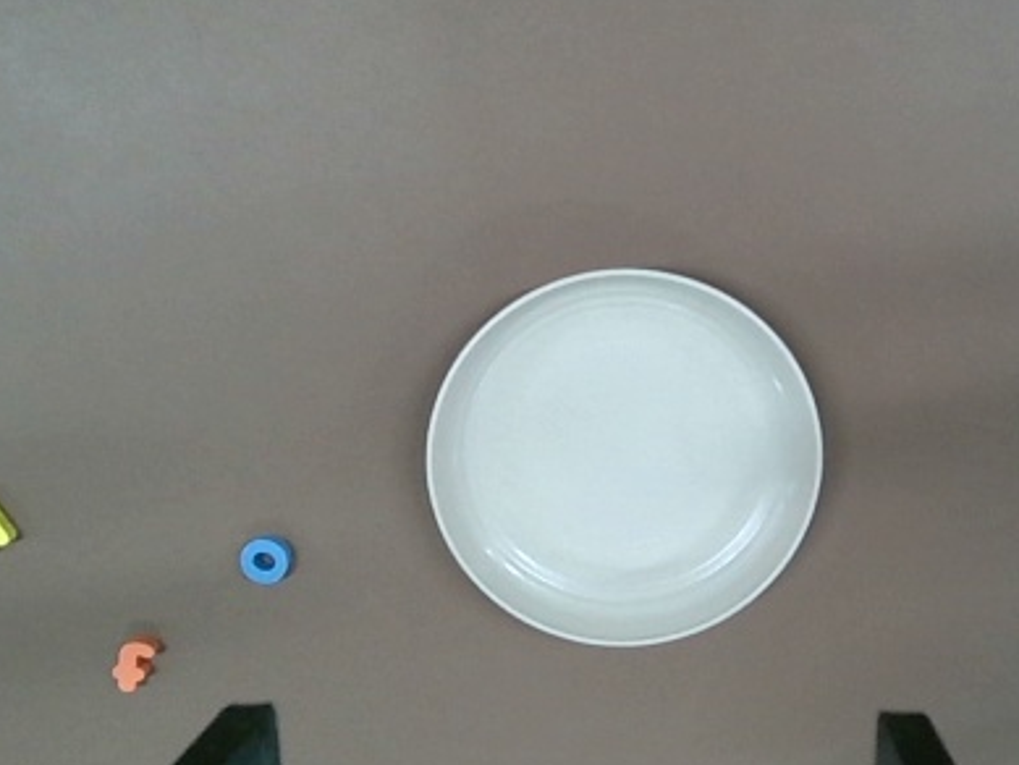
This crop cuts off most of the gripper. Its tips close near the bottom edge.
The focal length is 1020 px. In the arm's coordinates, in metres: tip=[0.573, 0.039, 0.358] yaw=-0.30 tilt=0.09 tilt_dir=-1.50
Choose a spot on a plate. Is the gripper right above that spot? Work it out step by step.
Plate: at (627, 433)
Going straight down, the gripper lands at: (601, 342)
Gap right in the picture ≈ 0.012 m
Gap up in the picture ≈ -0.049 m
Picture right, in the arm's axes = (cos(yaw), sin(yaw)) = (cos(-0.30), sin(-0.30)) = (0.955, -0.296)
Picture up, in the arm's axes = (-sin(yaw), cos(yaw)) = (0.296, 0.955)
Move = gap right * picture right + gap up * picture up = 0.012 * (0.955, -0.296) + (-0.049) * (0.296, 0.955) = (-0.003, -0.050) m
New position = tip + move = (0.573, 0.039) + (-0.003, -0.050) = (0.570, -0.011) m
Distance to move = sqrt((-0.003)^2 + (-0.050)^2) = 0.050 m
Lined up (within 0.02 m)? 0.050 >= 0.02, so no
